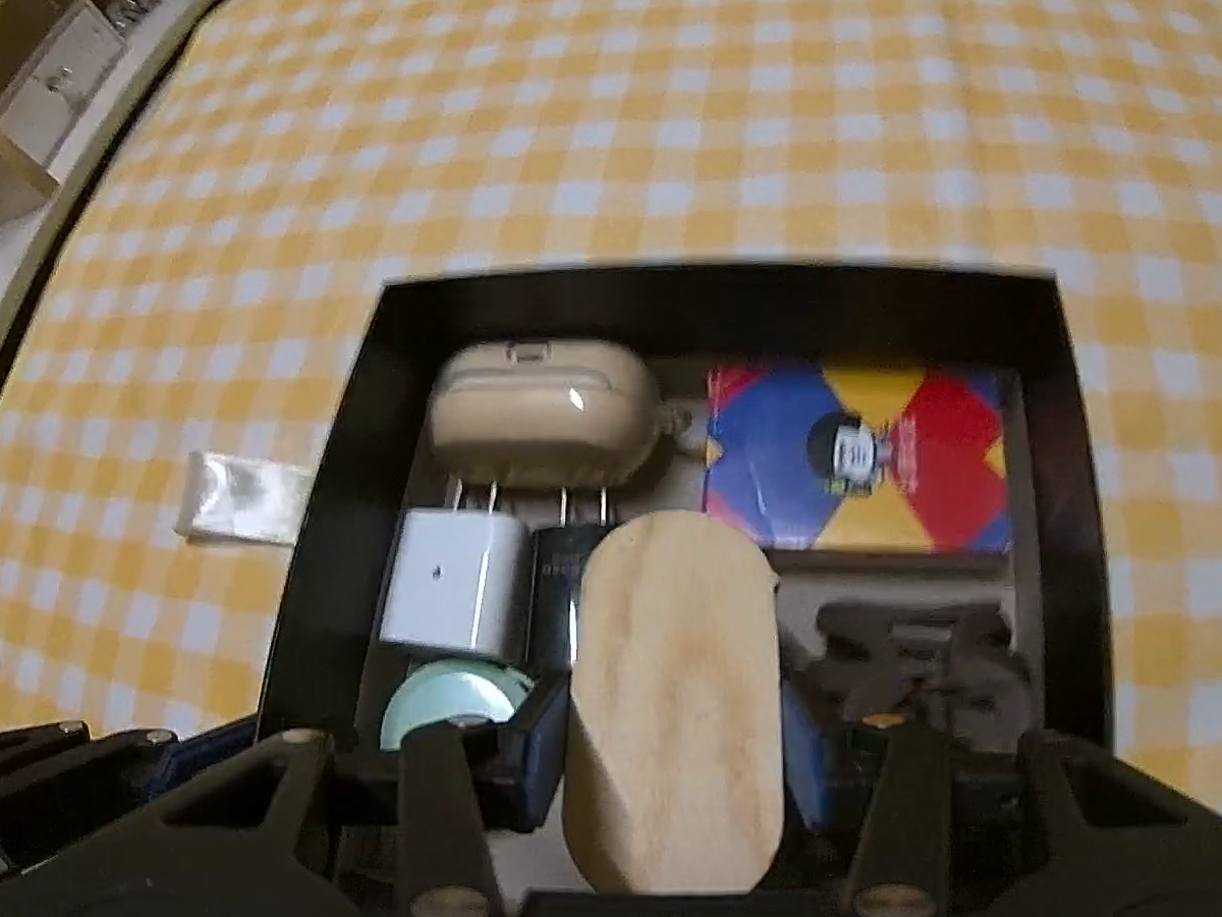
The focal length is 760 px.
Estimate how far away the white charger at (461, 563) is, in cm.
22.7
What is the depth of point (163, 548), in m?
0.27
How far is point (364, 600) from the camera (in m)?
0.21
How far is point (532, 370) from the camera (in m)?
0.22
